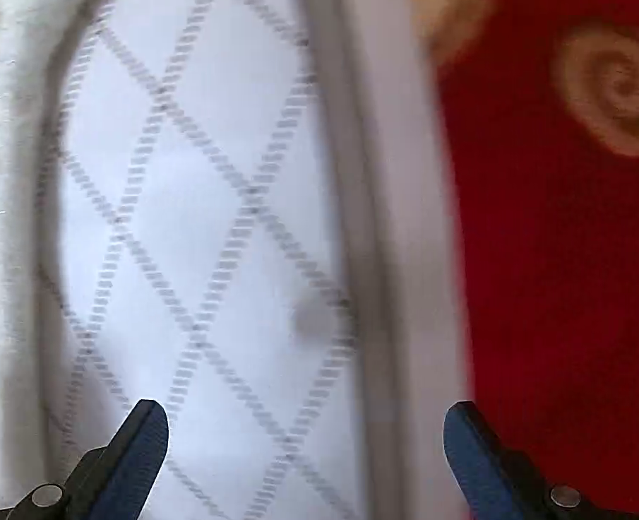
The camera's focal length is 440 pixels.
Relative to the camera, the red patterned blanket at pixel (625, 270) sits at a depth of 11 centimetres.
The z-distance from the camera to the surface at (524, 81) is 11 centimetres.
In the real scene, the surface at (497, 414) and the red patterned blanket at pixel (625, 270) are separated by 6 centimetres, point to point.
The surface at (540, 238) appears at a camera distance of 11 centimetres.
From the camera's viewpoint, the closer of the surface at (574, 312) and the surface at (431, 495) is the surface at (574, 312).
